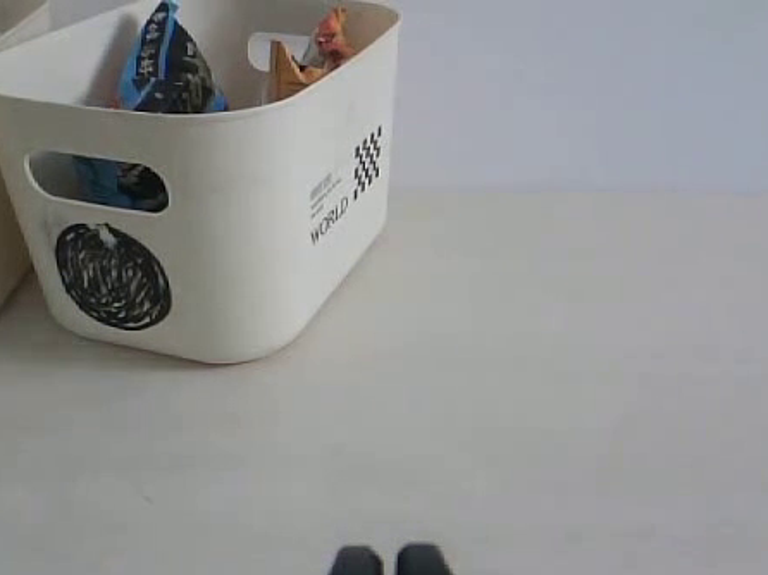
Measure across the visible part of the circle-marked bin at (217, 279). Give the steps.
Real span: about 22.9 cm
Opposite edges: (7, 181), (386, 181)
Span in pixels = 386 - 7 = 379 px
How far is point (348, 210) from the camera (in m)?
0.511
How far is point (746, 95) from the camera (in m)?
0.616
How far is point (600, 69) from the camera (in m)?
0.610
